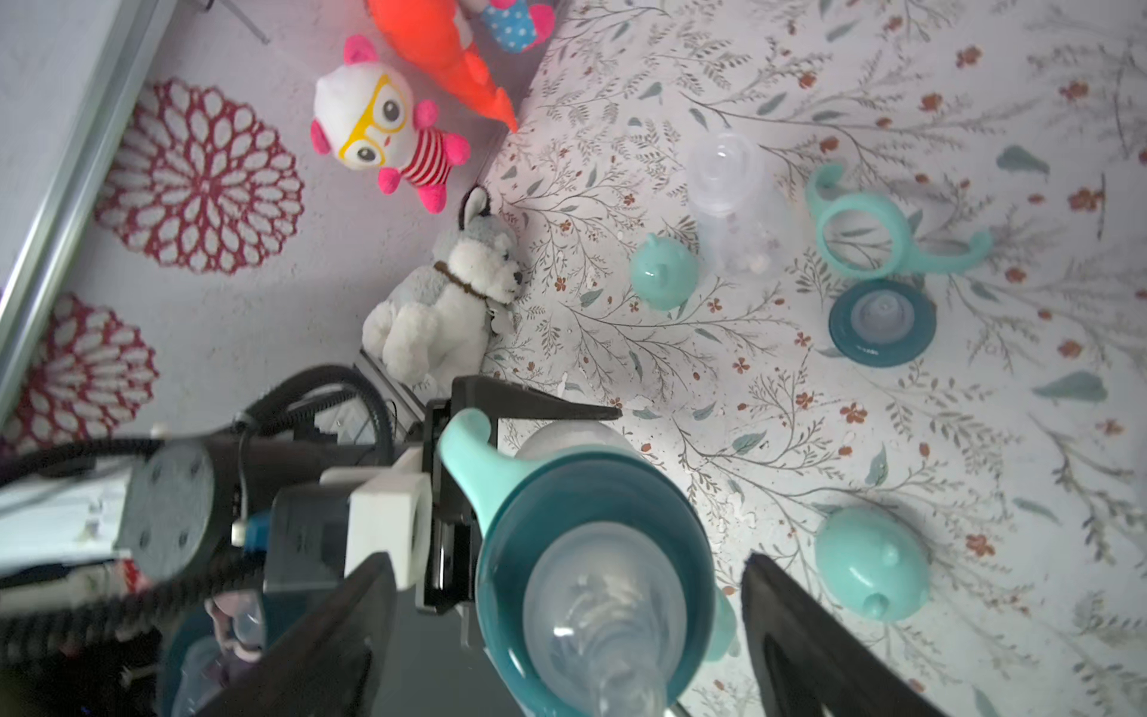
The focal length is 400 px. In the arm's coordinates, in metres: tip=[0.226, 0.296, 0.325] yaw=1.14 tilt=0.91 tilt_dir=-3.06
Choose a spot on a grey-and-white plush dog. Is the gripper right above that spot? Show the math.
Grey-and-white plush dog: pixel (428, 330)
Spot straight below the gripper: (764, 512)
Error right in the picture ≈ -0.327 m
Error up in the picture ≈ 0.181 m
Picture right, in the arm's axes = (cos(yaw), sin(yaw)) = (cos(1.14), sin(1.14)) = (0.418, 0.909)
Picture up, in the arm's axes = (-sin(yaw), cos(yaw)) = (-0.909, 0.418)
Move = error right * picture right + error up * picture up = -0.327 * (0.418, 0.909) + 0.181 * (-0.909, 0.418) = (-0.301, -0.222) m
Target = tip + move = (0.226, 0.296) + (-0.301, -0.222) = (-0.075, 0.074) m
Length of the move = sqrt((-0.301)^2 + (-0.222)^2) = 0.374 m
Lined up (within 0.02 m)? 0.374 >= 0.02, so no
